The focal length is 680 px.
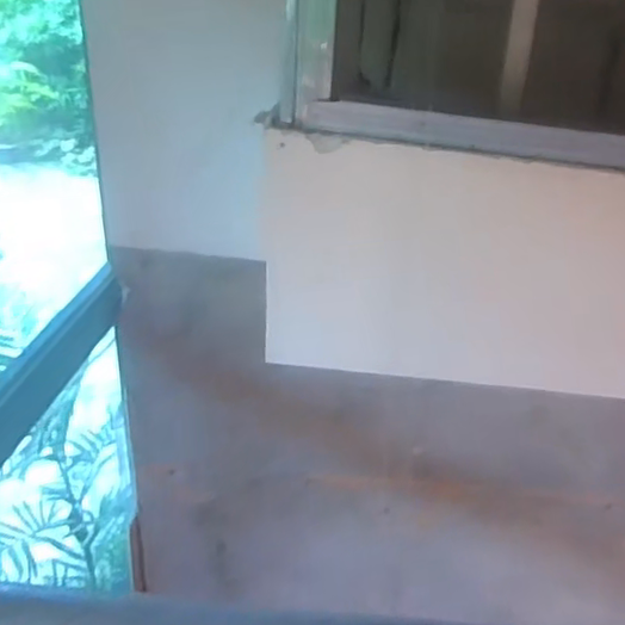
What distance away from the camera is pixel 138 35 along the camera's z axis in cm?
128.0

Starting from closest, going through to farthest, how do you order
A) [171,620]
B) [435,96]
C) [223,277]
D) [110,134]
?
[171,620] < [435,96] < [110,134] < [223,277]

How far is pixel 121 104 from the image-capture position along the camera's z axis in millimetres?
1359

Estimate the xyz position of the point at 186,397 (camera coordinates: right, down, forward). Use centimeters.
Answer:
(-28.4, 19.3, 176.3)

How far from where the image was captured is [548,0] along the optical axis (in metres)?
1.136

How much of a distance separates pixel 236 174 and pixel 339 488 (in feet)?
2.662

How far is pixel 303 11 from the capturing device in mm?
870

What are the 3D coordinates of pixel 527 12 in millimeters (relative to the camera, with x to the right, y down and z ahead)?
(312, -439, 916)

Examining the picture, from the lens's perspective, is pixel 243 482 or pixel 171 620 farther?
pixel 243 482

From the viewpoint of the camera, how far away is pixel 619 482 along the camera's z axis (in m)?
1.749

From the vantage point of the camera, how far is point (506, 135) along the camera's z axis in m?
0.899

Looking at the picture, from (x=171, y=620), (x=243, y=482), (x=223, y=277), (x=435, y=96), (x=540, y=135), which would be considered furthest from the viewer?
(x=243, y=482)

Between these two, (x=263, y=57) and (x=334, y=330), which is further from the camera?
(x=263, y=57)

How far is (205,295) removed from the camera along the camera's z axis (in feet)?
5.442

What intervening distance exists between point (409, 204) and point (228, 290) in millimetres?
751

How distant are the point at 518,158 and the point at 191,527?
4.372ft

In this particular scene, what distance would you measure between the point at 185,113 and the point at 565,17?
74.6 centimetres

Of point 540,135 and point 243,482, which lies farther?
point 243,482

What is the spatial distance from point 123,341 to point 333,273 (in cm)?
79.5

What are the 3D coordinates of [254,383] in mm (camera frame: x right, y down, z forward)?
(-125, 162, 1743)

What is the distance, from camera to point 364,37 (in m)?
1.188

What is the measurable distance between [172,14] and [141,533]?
1.241 metres

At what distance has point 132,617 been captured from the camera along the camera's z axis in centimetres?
41.8
